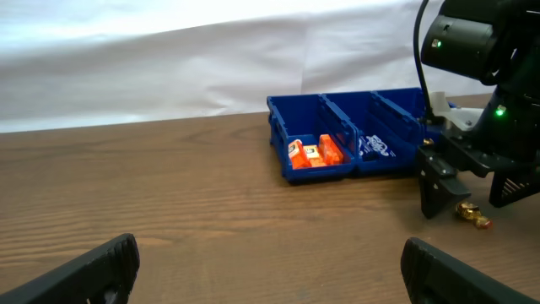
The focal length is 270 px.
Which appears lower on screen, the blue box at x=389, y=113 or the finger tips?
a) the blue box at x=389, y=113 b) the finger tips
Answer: b) the finger tips
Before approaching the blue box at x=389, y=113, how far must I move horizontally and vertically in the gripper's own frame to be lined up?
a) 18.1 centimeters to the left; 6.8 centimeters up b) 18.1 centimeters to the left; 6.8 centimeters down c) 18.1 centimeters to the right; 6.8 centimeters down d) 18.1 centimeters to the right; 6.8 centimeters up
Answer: c) 18.1 centimeters to the right; 6.8 centimeters down
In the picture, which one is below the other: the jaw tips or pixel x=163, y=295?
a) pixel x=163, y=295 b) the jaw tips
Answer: a) pixel x=163, y=295
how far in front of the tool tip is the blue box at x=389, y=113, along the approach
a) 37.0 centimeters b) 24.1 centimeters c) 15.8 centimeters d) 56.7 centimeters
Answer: a) 37.0 centimeters
